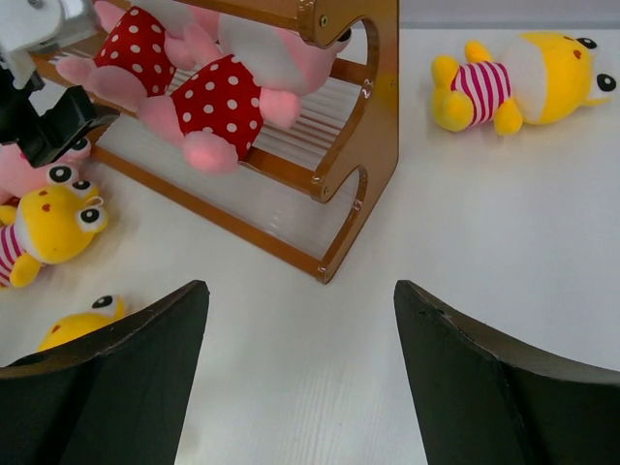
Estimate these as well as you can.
If the gripper slid straight sideways into the pink stuffed toy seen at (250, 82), which side of the pink stuffed toy, as the camera sees it, would not take the hit, right or left? Left.
Spin the picture a full turn in its own plane. Which side of the red white-dotted outfit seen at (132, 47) is the pink stuffed toy on then, right or left? Right.
From the camera's point of view, which way should the gripper move to reach the red white-dotted outfit, left or right? Left.
